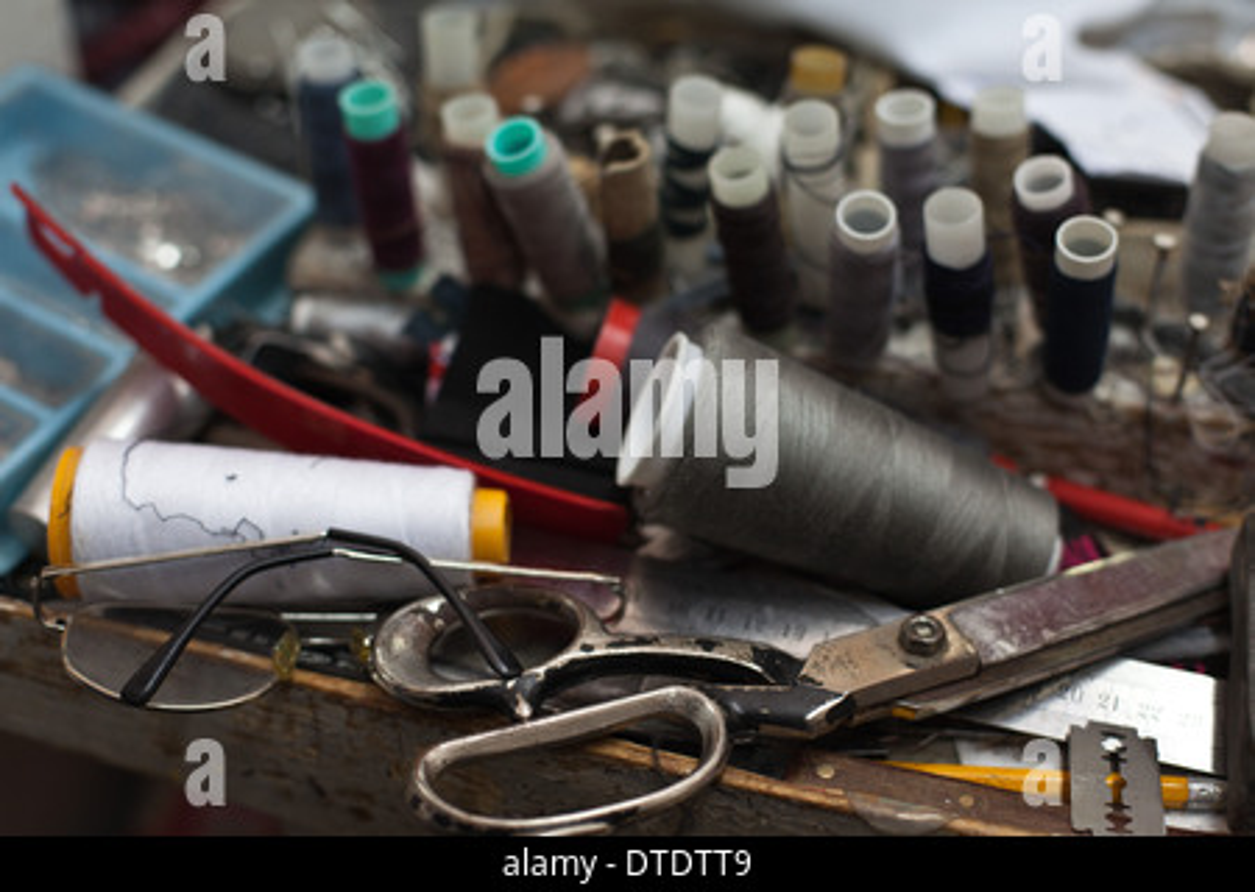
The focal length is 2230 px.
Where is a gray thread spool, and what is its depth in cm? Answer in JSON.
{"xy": [832, 483], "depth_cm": 55.9}
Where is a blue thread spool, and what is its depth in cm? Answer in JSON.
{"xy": [327, 124], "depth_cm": 66.7}
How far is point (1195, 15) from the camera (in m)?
0.745
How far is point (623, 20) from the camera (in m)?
0.771
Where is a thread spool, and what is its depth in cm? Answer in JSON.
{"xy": [260, 514], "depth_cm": 56.9}
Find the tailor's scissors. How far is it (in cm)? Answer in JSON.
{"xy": [765, 673], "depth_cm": 53.3}
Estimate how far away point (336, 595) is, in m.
0.576
